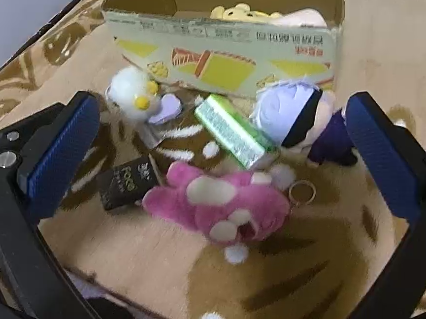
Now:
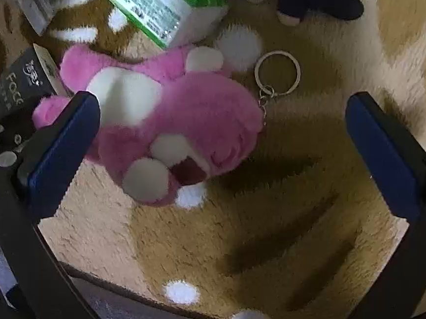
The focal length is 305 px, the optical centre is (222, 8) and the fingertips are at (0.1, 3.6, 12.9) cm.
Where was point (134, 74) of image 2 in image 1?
[220, 180]
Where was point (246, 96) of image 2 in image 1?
[283, 198]
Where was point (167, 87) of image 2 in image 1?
[241, 188]
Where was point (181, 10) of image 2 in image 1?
[259, 152]
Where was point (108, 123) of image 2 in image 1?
[202, 203]
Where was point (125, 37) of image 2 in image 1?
[214, 161]
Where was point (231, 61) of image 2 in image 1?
[276, 182]
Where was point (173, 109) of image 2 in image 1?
[244, 198]
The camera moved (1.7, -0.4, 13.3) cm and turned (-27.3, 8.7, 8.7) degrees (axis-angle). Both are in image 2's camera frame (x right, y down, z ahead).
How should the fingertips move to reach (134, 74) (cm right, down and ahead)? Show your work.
Same point in image 1: (220, 180)
Lens distortion: too large to triangulate
Estimated depth ≈ 13.8 cm
Right of the camera ≈ -4.2 cm
Down from the camera ≈ 3.2 cm
From the fingertips = (right, down, depth) - fingertips = (-4.2, 3.2, 13.8) - (0.1, 3.6, 12.9) = (-4.3, -0.4, 0.9) cm
Between the fingers? maybe
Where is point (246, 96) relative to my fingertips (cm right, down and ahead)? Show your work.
Same point in image 1: (283, 198)
Lens distortion: too large to triangulate
Estimated depth ≈ 12.0 cm
Right of the camera = (x - centre x) · depth / focal length = (246 - 222) · 12.0 / 305 = 0.9 cm
Down from the camera = (y - centre y) · depth / focal length = (96 - 8) · 12.0 / 305 = 3.5 cm
From the fingertips = (right, down, depth) - fingertips = (0.9, 3.5, 12.0) - (0.1, 3.6, 12.9) = (0.8, -0.1, -0.9) cm
Between the fingers? yes
